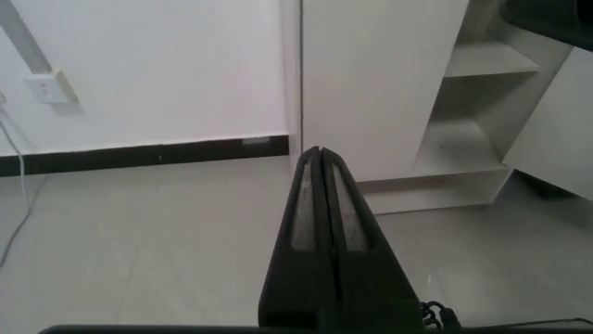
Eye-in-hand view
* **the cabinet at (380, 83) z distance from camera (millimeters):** 449
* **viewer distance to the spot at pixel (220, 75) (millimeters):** 655
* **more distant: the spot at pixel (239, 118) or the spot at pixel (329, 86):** spot at pixel (239, 118)
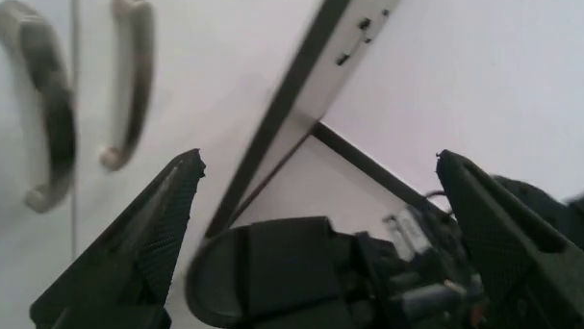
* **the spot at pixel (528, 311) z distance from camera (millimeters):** 73
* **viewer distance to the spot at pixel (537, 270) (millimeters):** 71
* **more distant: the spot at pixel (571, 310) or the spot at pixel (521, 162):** spot at pixel (521, 162)
